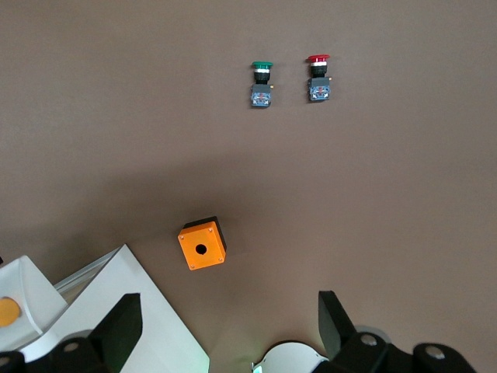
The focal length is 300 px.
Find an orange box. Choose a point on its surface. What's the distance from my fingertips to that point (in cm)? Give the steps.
Where the fingertips would meet: pixel (230, 297), depth: about 16.4 cm
Orange box: pixel (200, 238), depth: about 58.4 cm
Forward = object depth - fingertip depth = 58.4 - 16.4 = 42.0 cm
Right of the fingertips: about -8.5 cm
Down from the fingertips: about 4.0 cm
Distance = sqrt(forward^2 + right^2 + down^2) = sqrt(42.0^2 + (-8.5)^2 + 4.0^2) = 43.0 cm
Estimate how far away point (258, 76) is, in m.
0.541
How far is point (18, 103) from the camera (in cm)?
58.3
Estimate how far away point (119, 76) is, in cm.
56.6
